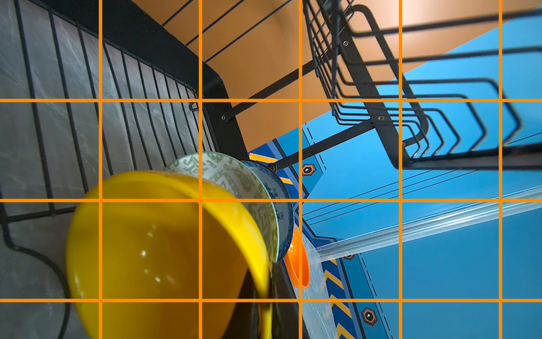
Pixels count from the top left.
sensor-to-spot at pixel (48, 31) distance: 6.3 inches
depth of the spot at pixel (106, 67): 7.7 inches
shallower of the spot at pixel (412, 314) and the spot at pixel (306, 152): the spot at pixel (306, 152)
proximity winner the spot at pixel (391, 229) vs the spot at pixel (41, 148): the spot at pixel (41, 148)
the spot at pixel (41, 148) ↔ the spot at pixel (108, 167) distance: 1.6 inches
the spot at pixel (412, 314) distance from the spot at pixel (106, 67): 35.9 inches
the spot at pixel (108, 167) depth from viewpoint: 6.5 inches
